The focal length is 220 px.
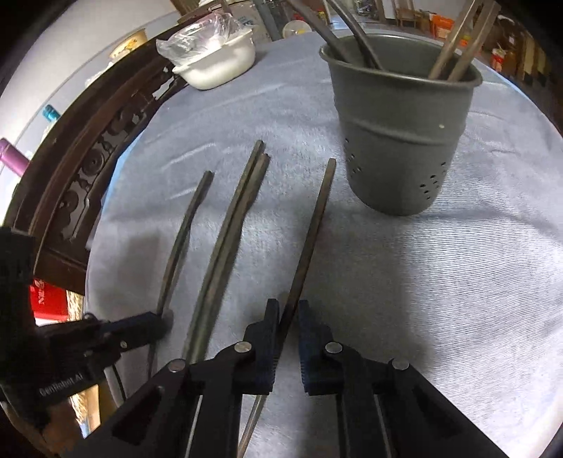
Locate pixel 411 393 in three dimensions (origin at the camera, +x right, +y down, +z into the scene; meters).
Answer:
(0.040, 0.046, 0.049)

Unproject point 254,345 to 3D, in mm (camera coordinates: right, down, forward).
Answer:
(-12, 39, 81)

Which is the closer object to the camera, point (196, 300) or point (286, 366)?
point (286, 366)

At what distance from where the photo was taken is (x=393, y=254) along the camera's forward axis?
0.401ft

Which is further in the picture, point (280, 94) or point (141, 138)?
point (141, 138)

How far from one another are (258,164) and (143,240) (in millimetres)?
149

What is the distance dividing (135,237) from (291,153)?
0.198 meters

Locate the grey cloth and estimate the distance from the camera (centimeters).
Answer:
(439, 282), 10.6 centimeters

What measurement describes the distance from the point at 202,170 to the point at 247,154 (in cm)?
5.6

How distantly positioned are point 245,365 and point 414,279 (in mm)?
104

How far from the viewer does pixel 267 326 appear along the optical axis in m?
0.094

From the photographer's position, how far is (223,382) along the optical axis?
0.059 m

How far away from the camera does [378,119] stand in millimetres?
72

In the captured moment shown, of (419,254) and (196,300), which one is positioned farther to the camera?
(196,300)

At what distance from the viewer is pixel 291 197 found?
161 mm

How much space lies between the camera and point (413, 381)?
54 mm

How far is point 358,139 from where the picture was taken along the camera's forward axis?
9.5cm

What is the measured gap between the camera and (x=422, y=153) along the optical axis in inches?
2.97
